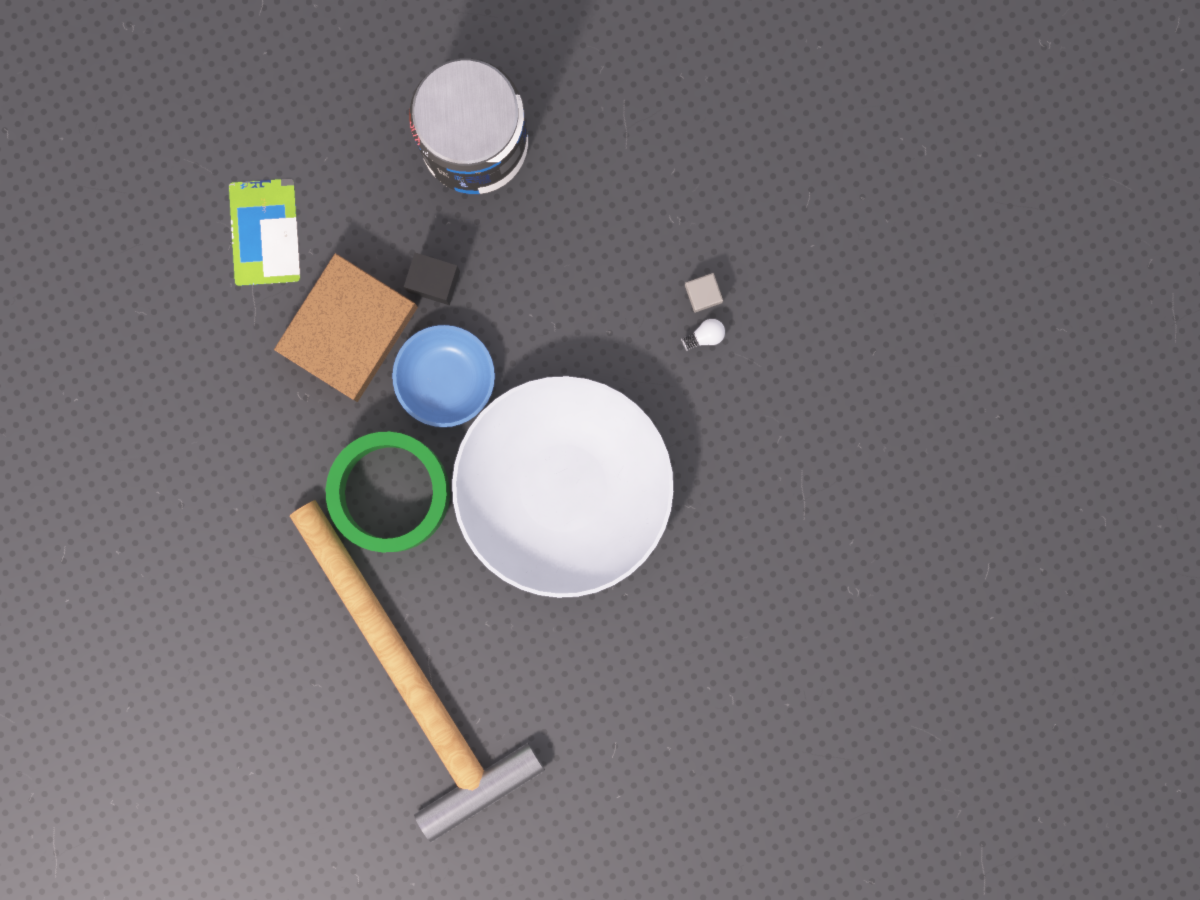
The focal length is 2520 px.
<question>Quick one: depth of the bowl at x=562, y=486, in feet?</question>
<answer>6.8</answer>
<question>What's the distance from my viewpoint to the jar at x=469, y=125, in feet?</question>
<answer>6.4</answer>
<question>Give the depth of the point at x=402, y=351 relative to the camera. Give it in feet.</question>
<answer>6.8</answer>
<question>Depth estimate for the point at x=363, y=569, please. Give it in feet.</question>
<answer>6.8</answer>
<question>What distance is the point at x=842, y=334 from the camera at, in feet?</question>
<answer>6.9</answer>
